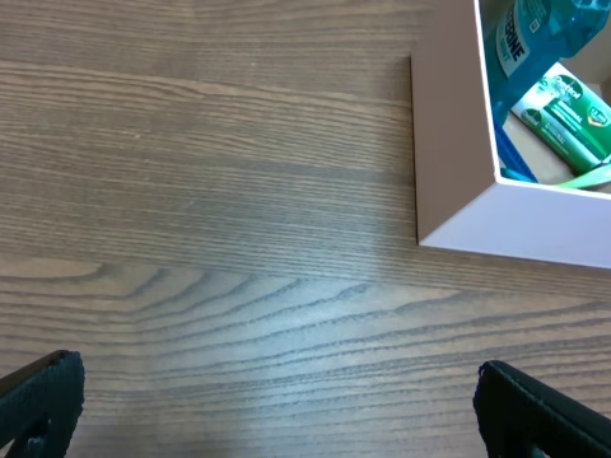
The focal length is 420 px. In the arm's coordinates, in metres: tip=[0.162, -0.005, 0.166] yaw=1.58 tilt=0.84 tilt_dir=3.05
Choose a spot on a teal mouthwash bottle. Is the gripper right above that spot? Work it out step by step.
Teal mouthwash bottle: pixel (544, 29)
Where the gripper would land: (242, 386)
Gap right in the image: about 0.164 m
Gap up in the image: about 0.197 m
Image right, in the arm's axes = (cos(yaw), sin(yaw)) = (cos(1.58), sin(1.58)) = (-0.009, 1.000)
Image up, in the arm's axes = (-sin(yaw), cos(yaw)) = (-1.000, -0.009)
Move = gap right * image right + gap up * image up = 0.164 * (-0.009, 1.000) + 0.197 * (-1.000, -0.009) = (-0.198, 0.162) m
Target = tip + move = (0.162, -0.005) + (-0.198, 0.162) = (-0.036, 0.157) m
Length of the move = sqrt((-0.198)^2 + 0.162^2) = 0.256 m
Lined up (within 0.02 m)? 0.256 >= 0.02, so no
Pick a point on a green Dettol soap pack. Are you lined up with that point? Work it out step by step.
Green Dettol soap pack: pixel (563, 110)
Where the gripper would land: (242, 386)
Gap right in the image: about 0.247 m
Gap up in the image: about 0.211 m
Image right, in the arm's axes = (cos(yaw), sin(yaw)) = (cos(1.58), sin(1.58)) = (-0.009, 1.000)
Image up, in the arm's axes = (-sin(yaw), cos(yaw)) = (-1.000, -0.009)
Move = gap right * image right + gap up * image up = 0.247 * (-0.009, 1.000) + 0.211 * (-1.000, -0.009) = (-0.213, 0.245) m
Target = tip + move = (0.162, -0.005) + (-0.213, 0.245) = (-0.051, 0.240) m
Length of the move = sqrt((-0.213)^2 + 0.245^2) = 0.325 m
Lined up (within 0.02 m)? 0.325 >= 0.02, so no
